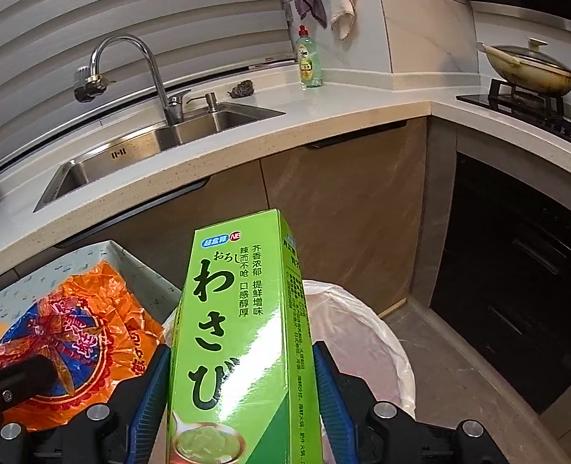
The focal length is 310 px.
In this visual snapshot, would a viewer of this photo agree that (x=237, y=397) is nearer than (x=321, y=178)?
Yes

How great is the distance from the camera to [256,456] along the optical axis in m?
0.07

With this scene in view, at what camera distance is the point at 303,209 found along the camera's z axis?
684 mm

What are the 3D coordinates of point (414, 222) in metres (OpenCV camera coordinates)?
(0.405, -0.039, 0.924)

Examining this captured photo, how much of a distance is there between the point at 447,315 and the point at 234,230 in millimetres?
1074

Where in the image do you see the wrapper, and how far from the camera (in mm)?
[79, 339], 132 mm

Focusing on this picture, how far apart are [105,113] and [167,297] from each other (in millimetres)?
745

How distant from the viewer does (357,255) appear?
0.85 m

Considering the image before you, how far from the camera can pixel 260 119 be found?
2.284ft

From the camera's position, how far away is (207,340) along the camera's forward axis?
0.10m

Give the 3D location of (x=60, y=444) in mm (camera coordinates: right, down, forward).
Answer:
(-58, 54, 51)

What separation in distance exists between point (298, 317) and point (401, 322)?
1109mm

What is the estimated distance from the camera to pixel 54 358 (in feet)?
0.39

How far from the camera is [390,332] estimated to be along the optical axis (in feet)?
0.88

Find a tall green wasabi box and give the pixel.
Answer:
(240, 389)

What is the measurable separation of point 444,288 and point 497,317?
0.742ft

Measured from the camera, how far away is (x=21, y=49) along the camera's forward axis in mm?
610

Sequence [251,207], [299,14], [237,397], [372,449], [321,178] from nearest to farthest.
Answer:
[372,449], [237,397], [251,207], [321,178], [299,14]

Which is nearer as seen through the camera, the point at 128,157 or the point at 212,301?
the point at 212,301
